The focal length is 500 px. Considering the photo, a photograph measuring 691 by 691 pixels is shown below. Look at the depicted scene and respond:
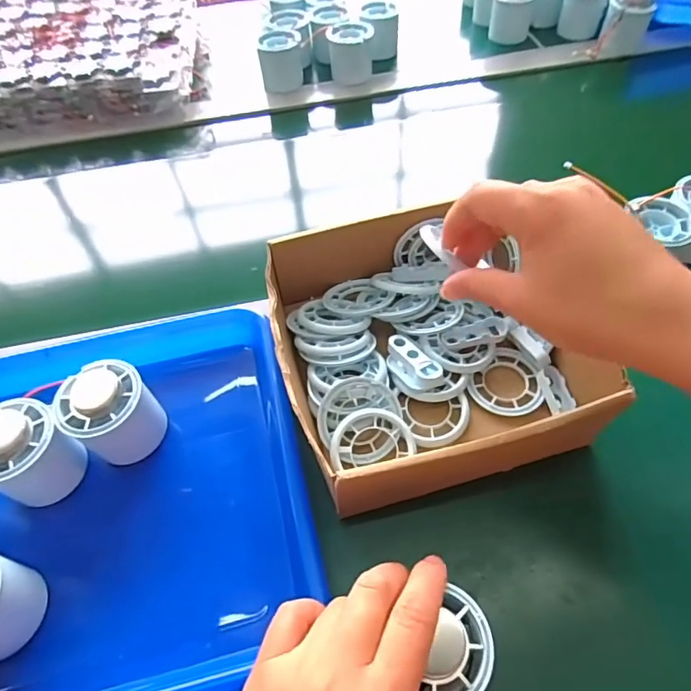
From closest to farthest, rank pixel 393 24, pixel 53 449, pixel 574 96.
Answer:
pixel 53 449
pixel 393 24
pixel 574 96

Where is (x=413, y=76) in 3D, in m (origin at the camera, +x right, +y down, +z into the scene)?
(0.106, -0.422, 0.791)

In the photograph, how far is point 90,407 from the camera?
12.35 inches

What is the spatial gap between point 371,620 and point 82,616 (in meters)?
0.215

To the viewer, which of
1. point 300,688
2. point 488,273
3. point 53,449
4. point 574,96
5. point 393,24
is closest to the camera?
point 300,688

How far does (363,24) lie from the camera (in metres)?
0.612

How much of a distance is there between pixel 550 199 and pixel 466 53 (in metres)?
0.652

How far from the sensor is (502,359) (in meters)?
0.385

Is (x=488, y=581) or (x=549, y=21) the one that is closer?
(x=488, y=581)

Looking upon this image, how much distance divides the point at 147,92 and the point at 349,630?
23.94 inches

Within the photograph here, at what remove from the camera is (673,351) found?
8.36 inches

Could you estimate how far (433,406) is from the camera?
357mm

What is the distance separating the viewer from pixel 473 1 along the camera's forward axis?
0.717 meters

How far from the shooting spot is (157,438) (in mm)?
351

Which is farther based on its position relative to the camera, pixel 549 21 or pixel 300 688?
pixel 549 21

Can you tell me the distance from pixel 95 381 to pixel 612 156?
0.815m

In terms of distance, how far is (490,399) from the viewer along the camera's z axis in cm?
36.3

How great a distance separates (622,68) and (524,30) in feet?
0.480

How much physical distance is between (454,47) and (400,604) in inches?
32.14

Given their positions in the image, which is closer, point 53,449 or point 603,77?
point 53,449

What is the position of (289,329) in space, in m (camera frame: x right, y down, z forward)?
(-0.043, -0.012, 0.385)

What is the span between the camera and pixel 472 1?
71.7 centimetres

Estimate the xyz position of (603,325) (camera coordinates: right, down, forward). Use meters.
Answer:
(0.116, -0.009, 0.225)
